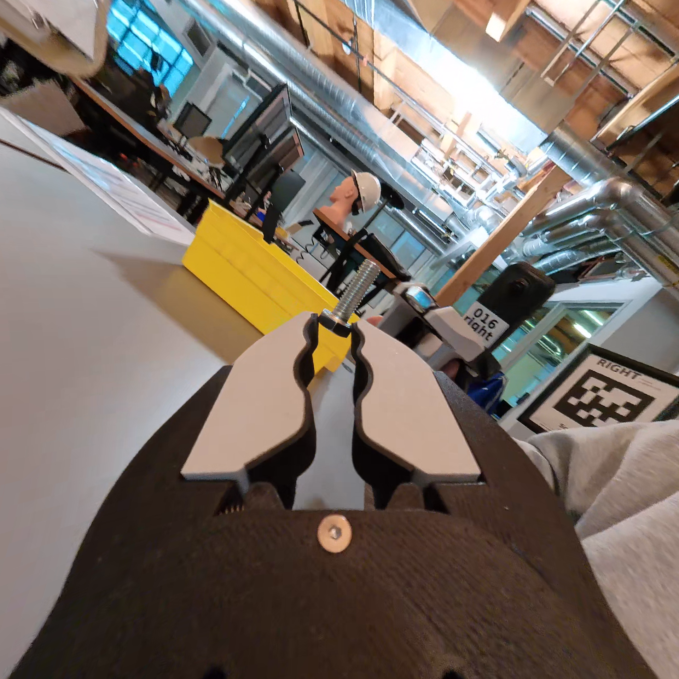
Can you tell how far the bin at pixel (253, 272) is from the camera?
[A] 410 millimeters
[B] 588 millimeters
[A]
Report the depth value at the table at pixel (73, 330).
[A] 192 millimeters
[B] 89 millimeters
[A]
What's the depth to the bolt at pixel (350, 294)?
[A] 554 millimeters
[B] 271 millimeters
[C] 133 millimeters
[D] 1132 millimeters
[C]
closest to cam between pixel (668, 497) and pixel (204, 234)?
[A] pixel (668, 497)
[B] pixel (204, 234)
[A]
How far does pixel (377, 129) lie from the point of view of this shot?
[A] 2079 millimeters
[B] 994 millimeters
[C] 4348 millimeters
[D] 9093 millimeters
[C]
